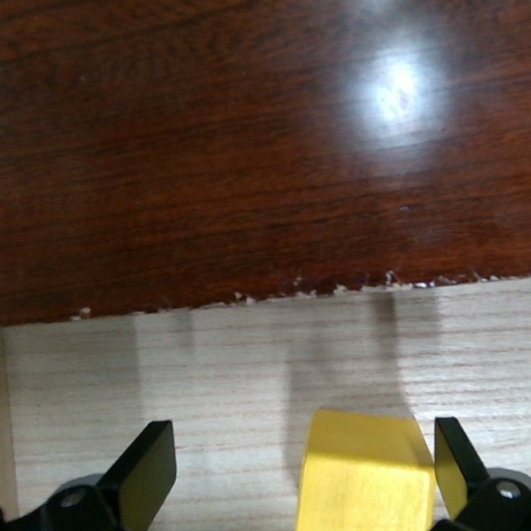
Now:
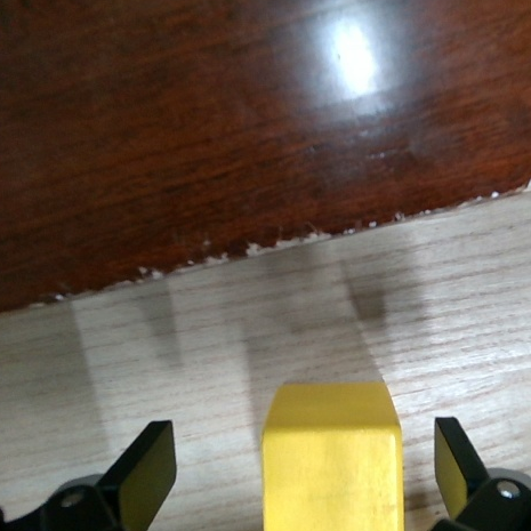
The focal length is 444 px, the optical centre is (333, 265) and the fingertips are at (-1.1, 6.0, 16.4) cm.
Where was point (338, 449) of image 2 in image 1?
[374, 481]
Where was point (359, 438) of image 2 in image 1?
[395, 473]
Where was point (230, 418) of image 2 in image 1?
[264, 434]
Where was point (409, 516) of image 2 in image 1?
out of view
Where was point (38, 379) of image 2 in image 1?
[90, 371]
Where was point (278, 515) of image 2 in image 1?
out of view
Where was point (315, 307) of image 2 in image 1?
[360, 340]
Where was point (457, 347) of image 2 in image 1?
[490, 397]
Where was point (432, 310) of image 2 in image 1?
[470, 357]
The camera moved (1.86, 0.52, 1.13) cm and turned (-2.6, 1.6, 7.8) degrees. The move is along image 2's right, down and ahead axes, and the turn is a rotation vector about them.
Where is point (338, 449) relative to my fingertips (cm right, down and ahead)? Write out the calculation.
Same point in image 1: (374, 481)
Lens distortion: small
With the camera's turn undone = (374, 481) rotated by (2.6, -1.6, -7.8) degrees = (388, 450)
Parallax in x = 388 - 338 = 50 px
Pixels from centre = 388 - 333 = 55 px
Depth = (focal length · move right - pixels from centre · move ahead) / parallax = (444 · 1.86 - 55 · 1.13) / 50 = (825.84 - 62.15) / 50 = 763.69 / 50 = 15.3 cm
Right of the camera = (x - centre x) · depth / focal length = (338 - 333) · 15.3 / 444 = 0.2 cm
Down from the camera = (y - centre y) · depth / focal length = (449 - 265) · 15.3 / 444 = 6.3 cm
From the fingertips = (right, down, depth) - fingertips = (0.2, 6.3, 15.3) - (-1.1, 6.0, 16.4) = (1.3, 0.3, -1.1) cm
Between the fingers? yes
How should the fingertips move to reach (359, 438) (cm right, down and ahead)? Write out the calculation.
Same point in image 1: (395, 473)
Lens distortion: small
With the camera's turn undone = (395, 473) rotated by (2.6, -1.6, -7.8) degrees = (407, 439)
Parallax in x = 407 - 359 = 48 px
Pixels from centre = 407 - 333 = 74 px
Depth = (focal length · move right - pixels from centre · move ahead) / parallax = (444 · 1.86 - 74 · 1.13) / 48 = (825.84 - 83.62) / 48 = 742.22 / 48 = 15.5 cm
Right of the camera = (x - centre x) · depth / focal length = (359 - 333) · 15.5 / 444 = 0.9 cm
Down from the camera = (y - centre y) · depth / focal length = (438 - 265) · 15.5 / 444 = 6.0 cm
From the fingertips = (right, down, depth) - fingertips = (0.9, 6.0, 15.5) - (-1.1, 6.0, 16.4) = (2.0, 0.0, -0.9) cm
Between the fingers? yes
